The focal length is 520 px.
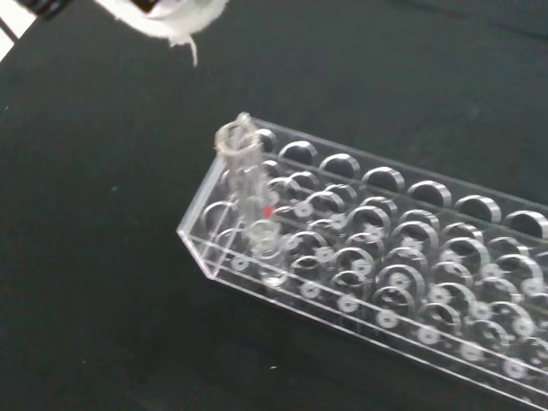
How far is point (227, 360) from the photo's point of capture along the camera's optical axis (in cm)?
31.0

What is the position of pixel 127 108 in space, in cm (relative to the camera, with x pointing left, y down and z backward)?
(11.5, -7.6, -40.4)

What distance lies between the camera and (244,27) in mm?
432

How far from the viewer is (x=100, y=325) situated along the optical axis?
1.070ft

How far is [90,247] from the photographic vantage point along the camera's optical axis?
1.154 ft

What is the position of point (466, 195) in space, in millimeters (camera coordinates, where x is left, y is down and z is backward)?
(-124, -7, -345)

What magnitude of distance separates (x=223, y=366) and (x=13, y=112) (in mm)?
263

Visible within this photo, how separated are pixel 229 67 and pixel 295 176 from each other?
0.116m

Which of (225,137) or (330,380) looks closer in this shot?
(225,137)

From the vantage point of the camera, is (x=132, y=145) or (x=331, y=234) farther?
(x=132, y=145)

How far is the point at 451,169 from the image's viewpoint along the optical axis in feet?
1.164

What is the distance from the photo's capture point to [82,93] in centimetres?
41.5

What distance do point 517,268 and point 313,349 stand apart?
13.3cm

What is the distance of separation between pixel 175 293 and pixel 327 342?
10.0 centimetres

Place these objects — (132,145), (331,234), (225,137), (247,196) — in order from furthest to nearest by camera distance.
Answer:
1. (132,145)
2. (331,234)
3. (247,196)
4. (225,137)

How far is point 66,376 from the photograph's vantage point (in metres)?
0.314

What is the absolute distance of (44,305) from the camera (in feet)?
1.101

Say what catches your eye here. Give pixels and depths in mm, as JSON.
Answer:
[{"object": "test tube", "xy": [250, 201], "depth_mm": 236}, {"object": "rack", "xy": [385, 274], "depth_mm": 324}]
